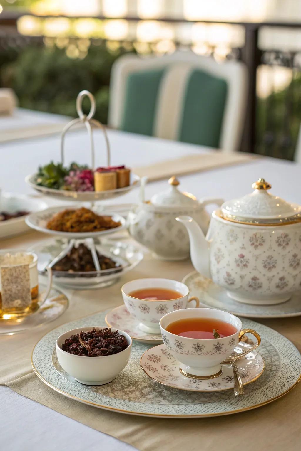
(1) What's the end-to-end length of the tiered serving stand at (90,197)? Round it. Use a full sentence.
Solution: The estimate for the length of the tiered serving stand at (90,197) is 1ft.
(2) How far from the camera would you say the saucer at (178,380) is? Round it. Use a full sentence.
Solution: From the lens, the saucer at (178,380) is about 3ft away.
(3) is the teacup filled with tea at (202,339) thinner than 0.44ft across
Solution: yes
